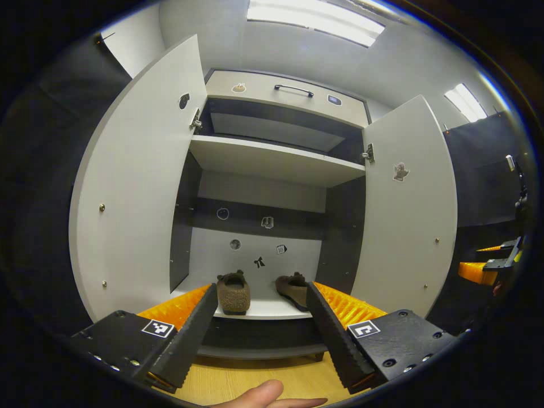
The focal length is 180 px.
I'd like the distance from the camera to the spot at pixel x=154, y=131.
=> 20.3 centimeters.
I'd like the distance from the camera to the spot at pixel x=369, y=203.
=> 43.3 centimeters.
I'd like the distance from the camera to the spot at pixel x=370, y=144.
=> 43.6 centimeters.
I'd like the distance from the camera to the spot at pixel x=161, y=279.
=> 28.5 centimeters.
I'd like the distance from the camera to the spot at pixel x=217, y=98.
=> 41.4 centimeters.
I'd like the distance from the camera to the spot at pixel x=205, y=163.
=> 53.5 centimeters.
